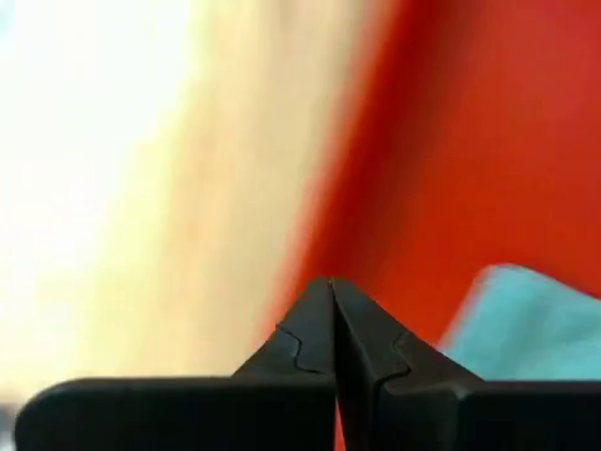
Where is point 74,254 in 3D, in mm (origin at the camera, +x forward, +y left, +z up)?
(239, 135, -18)

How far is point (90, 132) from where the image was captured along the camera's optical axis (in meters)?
0.237

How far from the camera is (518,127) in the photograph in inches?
6.61

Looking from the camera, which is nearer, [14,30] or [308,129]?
[308,129]

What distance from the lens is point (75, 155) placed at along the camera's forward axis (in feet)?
0.790

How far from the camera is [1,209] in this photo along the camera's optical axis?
0.258 metres

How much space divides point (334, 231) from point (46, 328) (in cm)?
18.9

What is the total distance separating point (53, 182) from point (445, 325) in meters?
0.236

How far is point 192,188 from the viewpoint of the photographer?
21.6cm

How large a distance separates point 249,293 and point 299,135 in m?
0.082

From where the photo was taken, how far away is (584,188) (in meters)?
0.160

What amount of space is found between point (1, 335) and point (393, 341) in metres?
0.284

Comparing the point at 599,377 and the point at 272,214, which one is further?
the point at 272,214

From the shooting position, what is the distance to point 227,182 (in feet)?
0.688

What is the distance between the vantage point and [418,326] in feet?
0.586

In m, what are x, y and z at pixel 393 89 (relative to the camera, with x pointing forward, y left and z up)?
(0.185, -0.042, 0.062)

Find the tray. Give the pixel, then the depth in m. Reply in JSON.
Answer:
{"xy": [496, 150], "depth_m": 0.171}

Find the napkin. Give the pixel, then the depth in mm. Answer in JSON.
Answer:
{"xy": [559, 327], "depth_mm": 155}

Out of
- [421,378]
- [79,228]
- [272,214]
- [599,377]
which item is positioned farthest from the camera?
[79,228]
